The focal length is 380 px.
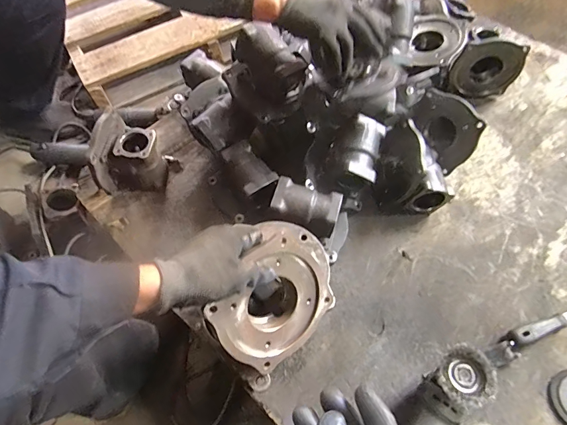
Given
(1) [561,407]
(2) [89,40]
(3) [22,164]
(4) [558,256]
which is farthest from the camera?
(2) [89,40]

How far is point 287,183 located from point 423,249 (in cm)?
30.9

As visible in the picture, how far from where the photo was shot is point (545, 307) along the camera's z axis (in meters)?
0.70

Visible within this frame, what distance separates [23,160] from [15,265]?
35.79 inches

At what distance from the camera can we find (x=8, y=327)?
12.09 inches

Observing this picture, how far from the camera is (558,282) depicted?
72.8cm

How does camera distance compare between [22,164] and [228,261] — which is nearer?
[228,261]

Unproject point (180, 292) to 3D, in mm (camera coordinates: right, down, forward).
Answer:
(-104, 81, 385)

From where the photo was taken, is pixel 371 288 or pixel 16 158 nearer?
pixel 371 288

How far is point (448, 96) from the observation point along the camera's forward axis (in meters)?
0.78

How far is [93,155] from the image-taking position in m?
0.71

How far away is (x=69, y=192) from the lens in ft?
2.81

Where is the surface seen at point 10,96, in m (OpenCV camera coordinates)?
(-0.700, -0.297, 0.975)

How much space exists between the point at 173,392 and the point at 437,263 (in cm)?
58.6

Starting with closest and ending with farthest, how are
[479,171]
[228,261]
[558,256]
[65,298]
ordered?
[65,298], [228,261], [558,256], [479,171]

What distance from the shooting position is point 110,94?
3.848 feet

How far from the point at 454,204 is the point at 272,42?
50.0 cm

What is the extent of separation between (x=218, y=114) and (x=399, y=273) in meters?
0.48

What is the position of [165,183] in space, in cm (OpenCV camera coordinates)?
(-26.7, -6.5, 85.9)

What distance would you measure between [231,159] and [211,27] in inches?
23.92

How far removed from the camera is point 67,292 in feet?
1.10

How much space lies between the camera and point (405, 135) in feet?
2.61

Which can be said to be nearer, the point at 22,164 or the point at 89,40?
the point at 22,164
